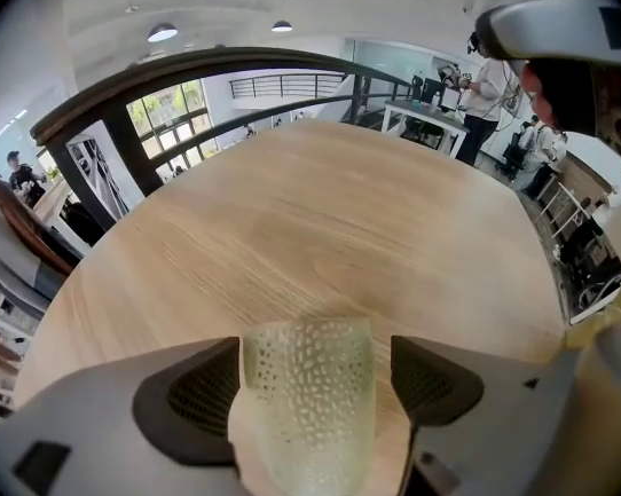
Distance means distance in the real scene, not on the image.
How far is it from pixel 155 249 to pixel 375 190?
1.106 ft

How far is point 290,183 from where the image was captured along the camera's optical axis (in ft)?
0.90

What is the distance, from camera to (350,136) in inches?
17.59

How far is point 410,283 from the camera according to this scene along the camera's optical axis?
163 mm

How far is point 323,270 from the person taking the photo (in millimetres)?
172

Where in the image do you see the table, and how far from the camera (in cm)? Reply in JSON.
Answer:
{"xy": [329, 220], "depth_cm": 21.9}

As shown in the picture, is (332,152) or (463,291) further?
(332,152)

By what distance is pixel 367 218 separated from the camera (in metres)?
0.23

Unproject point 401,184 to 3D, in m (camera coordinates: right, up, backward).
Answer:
(0.168, 0.119, -0.288)

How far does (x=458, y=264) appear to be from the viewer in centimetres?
17.9

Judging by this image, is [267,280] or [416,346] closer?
[416,346]

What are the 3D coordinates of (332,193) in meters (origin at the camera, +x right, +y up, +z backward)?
(0.034, 0.085, -0.258)

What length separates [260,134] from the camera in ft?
1.50

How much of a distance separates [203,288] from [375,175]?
0.33 meters

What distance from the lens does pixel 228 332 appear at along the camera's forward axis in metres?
0.13

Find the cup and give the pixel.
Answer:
(307, 426)

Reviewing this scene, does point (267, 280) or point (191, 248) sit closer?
point (267, 280)

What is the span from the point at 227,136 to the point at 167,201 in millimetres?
5781

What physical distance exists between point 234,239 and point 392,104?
1.87 m
